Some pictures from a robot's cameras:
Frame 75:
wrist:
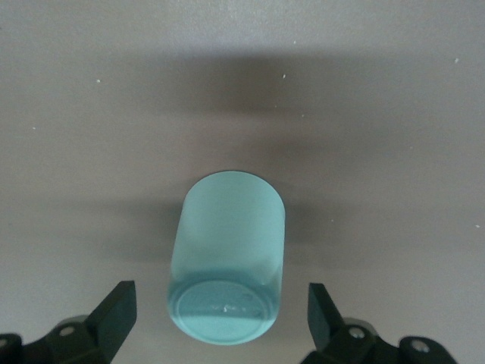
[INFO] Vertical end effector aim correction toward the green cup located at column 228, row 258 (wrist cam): up
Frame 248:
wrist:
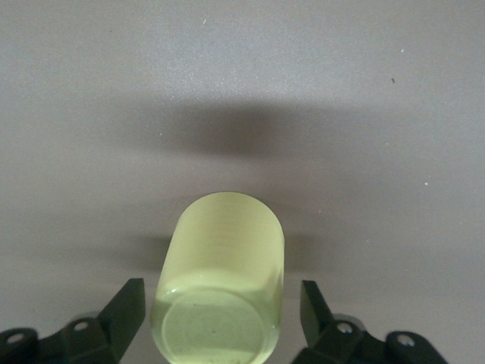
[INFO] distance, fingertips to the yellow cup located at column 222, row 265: 1.9 inches
